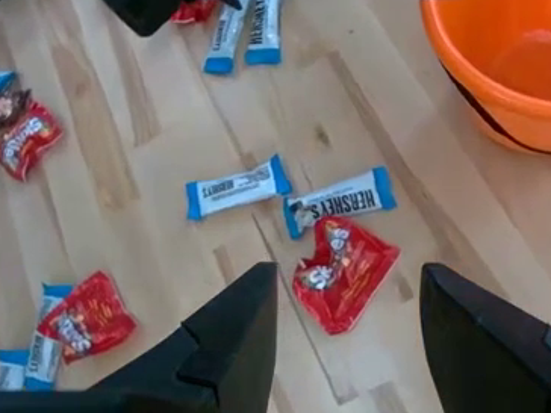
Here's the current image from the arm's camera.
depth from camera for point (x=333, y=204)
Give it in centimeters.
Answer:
38.2 centimeters.
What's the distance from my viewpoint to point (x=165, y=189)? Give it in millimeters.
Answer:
454 millimeters.
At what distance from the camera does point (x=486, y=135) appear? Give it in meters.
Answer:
0.370 meters.
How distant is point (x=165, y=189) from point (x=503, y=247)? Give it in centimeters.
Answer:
28.8 centimeters.
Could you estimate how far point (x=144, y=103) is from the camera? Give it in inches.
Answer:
19.2 inches.
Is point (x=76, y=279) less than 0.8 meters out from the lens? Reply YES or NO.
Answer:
YES.
